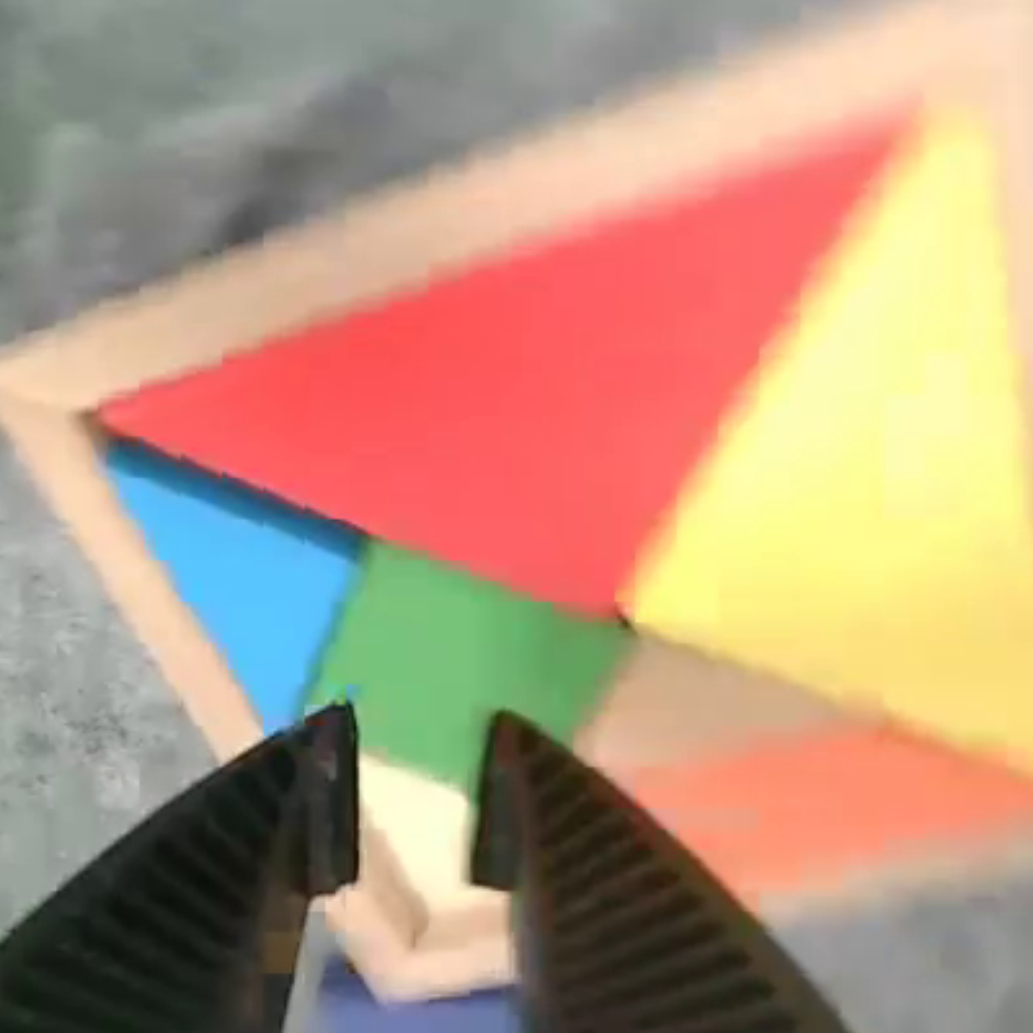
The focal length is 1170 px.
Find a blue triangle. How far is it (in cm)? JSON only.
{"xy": [233, 584], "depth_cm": 15.9}
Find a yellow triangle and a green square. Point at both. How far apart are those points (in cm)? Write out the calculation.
Yellow triangle: at (881, 494), depth ~ 14.3 cm
Green square: at (440, 662), depth ~ 15.8 cm
Gap in the image plane ~ 5.8 cm
Depth gap = 15.8 - 14.3 = 1.5 cm
Total distance = sqrt(gap in the image plane**2 + depth gap**2) = sqrt(5.8**2 + 1.5**2) = 6.0 cm
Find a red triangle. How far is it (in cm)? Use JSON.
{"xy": [507, 417], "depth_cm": 14.0}
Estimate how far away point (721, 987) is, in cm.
8.7
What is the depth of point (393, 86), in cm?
13.2
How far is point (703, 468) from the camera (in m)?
0.142
